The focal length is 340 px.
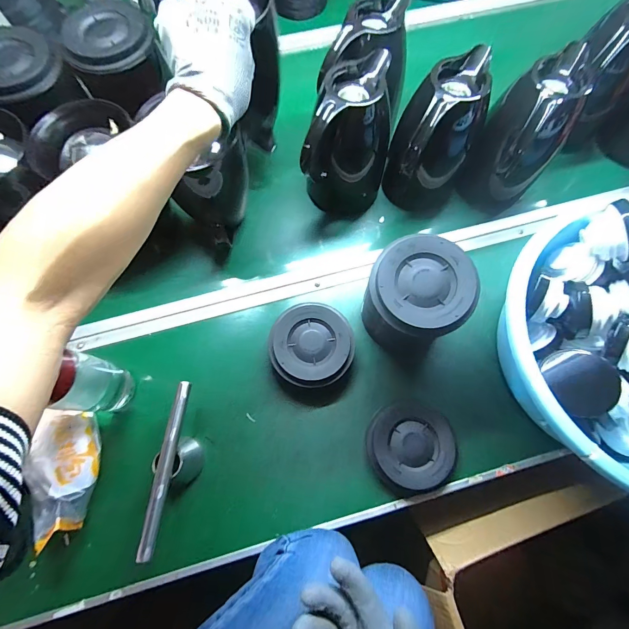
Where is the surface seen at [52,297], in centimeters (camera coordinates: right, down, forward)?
(-16.7, -1.1, 21.3)

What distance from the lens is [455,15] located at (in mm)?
738

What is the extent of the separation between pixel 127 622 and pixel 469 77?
1.029 metres

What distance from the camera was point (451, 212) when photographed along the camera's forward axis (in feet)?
1.985

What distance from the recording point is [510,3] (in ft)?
2.408

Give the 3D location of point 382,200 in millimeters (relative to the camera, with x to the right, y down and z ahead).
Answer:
(122, -202, 597)

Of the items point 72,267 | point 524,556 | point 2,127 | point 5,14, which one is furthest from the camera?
point 524,556

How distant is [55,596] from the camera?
0.416 meters

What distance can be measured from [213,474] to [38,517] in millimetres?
204

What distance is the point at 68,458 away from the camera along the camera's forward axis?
17.00 inches

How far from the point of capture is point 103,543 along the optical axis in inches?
17.36

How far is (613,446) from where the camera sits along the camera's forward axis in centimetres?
44.1

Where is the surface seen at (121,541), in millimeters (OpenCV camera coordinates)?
(-255, 299, 443)

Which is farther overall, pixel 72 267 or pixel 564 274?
pixel 564 274

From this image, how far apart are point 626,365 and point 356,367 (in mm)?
329

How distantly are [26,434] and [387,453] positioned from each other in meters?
0.393

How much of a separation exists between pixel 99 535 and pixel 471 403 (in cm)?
54.1

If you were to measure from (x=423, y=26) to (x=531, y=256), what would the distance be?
635mm

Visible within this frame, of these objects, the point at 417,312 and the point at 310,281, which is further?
the point at 310,281

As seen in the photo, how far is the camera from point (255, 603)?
1.151ft

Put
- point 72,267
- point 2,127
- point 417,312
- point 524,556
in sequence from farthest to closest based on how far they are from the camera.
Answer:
point 524,556, point 2,127, point 417,312, point 72,267

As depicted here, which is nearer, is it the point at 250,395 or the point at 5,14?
the point at 250,395

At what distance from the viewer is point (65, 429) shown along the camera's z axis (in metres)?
0.443
